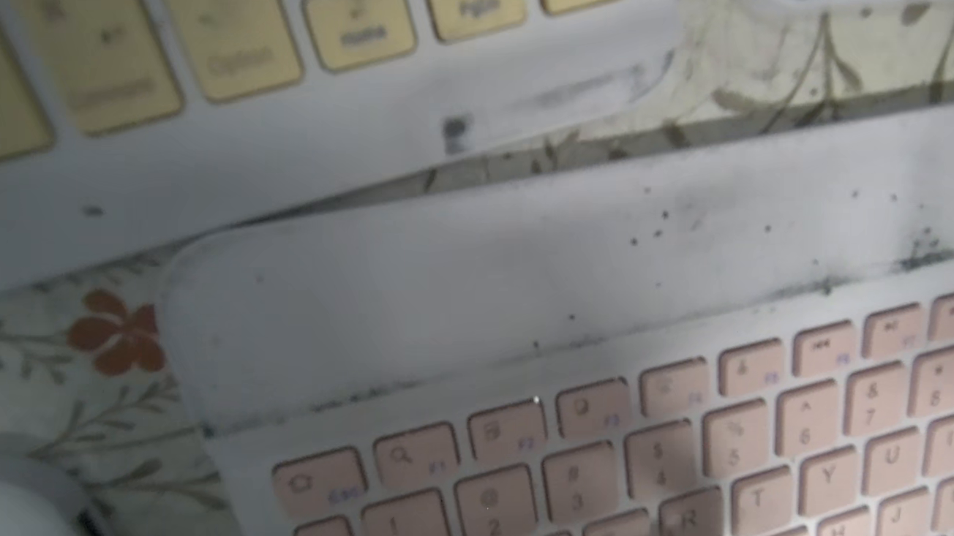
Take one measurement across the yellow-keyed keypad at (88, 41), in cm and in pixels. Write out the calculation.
True size ~ 1.4 cm
Edges: (45, 62), (145, 16)
Size in pixels = sqrt((145 - 45)**2 + (62 - 16)**2) = 110 px
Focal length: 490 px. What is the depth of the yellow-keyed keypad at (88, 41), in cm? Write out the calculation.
Distance from the camera = focal length * true size / size in pixels = 490 * 1.4 / 110 = 6.2 cm
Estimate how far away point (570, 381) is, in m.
0.09
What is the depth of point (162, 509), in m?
0.09
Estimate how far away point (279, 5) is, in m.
0.07
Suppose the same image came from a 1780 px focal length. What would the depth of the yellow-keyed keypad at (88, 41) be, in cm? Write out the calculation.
Distance from the camera = focal length * true size / size in pixels = 1780 * 1.4 / 110 = 22.7 cm
